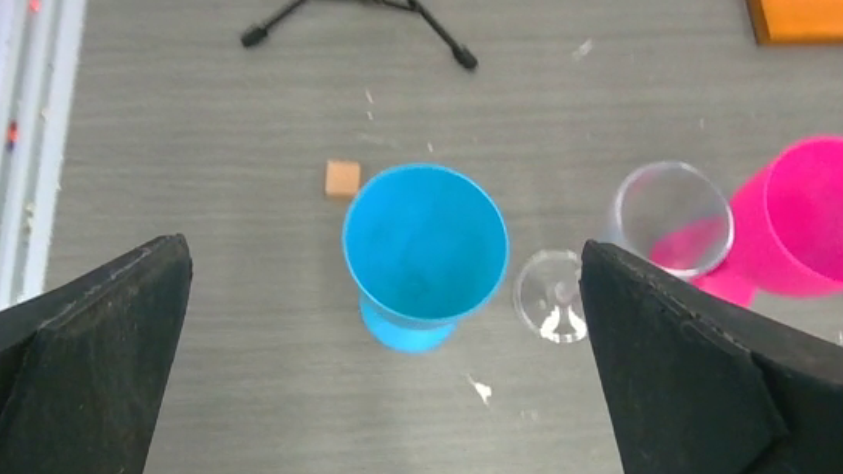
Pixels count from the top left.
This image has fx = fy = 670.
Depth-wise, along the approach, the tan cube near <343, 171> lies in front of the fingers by 24 centimetres.
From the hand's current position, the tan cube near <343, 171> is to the left.
